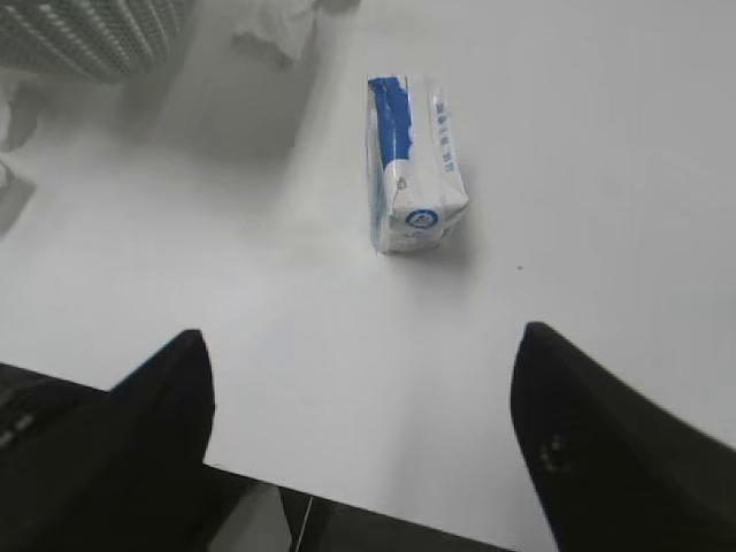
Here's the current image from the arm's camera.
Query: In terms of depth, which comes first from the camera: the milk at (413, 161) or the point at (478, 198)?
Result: milk at (413, 161)
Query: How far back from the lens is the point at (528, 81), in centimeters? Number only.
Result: 34.7
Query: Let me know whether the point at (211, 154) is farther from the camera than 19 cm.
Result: Yes.
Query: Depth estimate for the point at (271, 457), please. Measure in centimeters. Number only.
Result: 31.9
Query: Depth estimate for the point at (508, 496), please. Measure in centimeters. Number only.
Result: 31.5
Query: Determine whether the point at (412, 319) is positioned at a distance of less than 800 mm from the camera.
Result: Yes.
